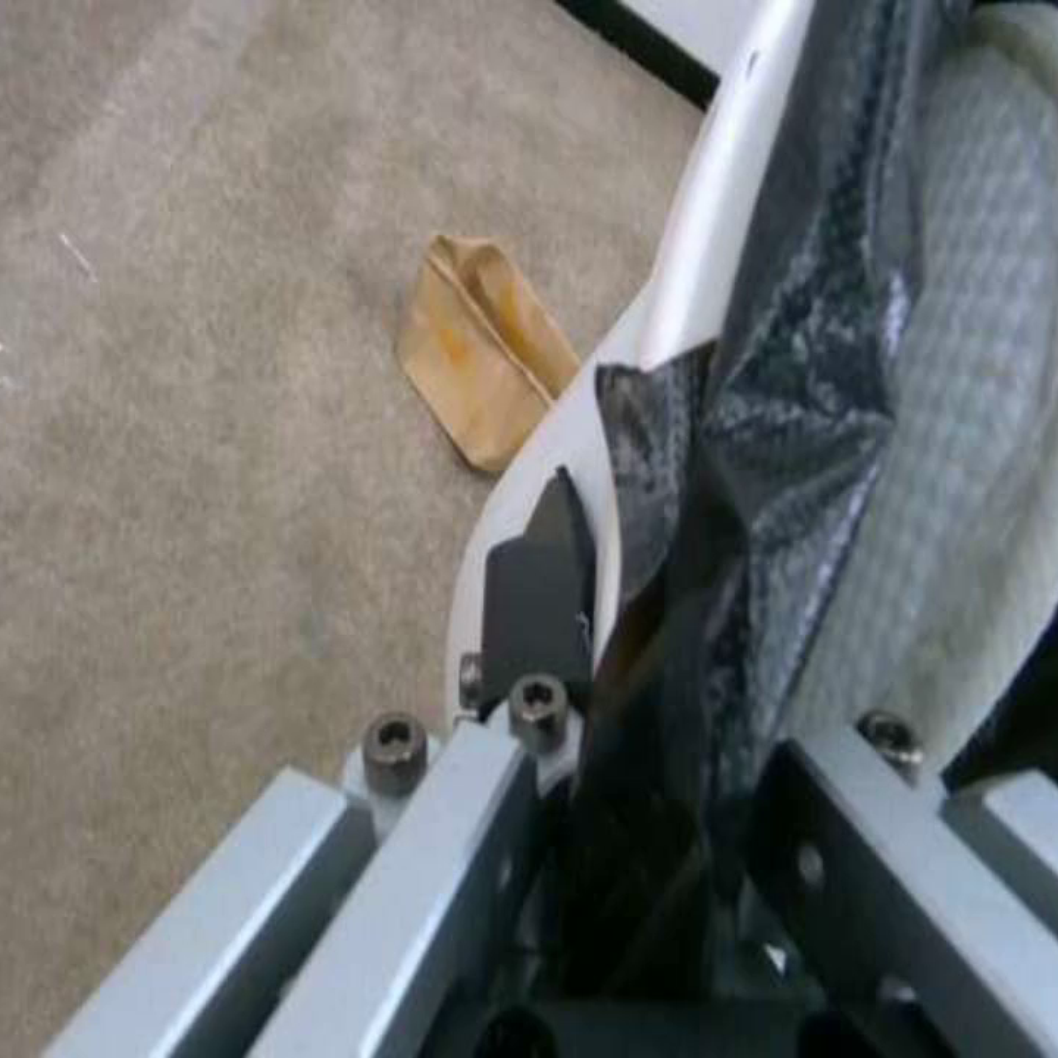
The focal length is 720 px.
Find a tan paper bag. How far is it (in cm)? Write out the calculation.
Location: (478, 351)
Endpoints: (416, 389), (539, 304)
Apparent span = sqrt((539 - 416)^2 + (389 - 304)^2) = 150 px
Actual span ≈ 12.2 cm
Distance from the camera = focal length * actual span / apparent span = 720 * 12.2 / 150 = 58.6 cm
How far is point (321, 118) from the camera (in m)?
0.72
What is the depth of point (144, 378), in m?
0.50
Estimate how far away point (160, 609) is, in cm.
43.9
